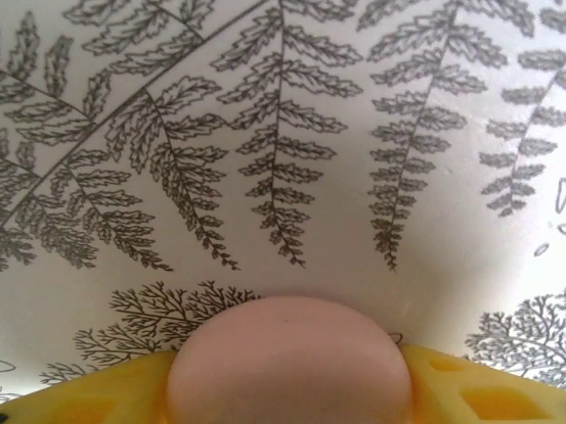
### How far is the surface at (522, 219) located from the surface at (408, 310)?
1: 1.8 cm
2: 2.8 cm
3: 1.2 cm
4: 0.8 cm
2: 2.8 cm

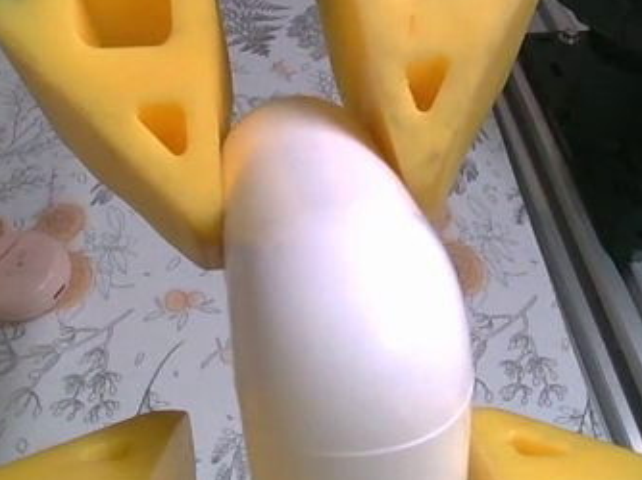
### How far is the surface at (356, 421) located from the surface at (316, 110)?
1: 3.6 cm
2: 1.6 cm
1: 3.6 cm

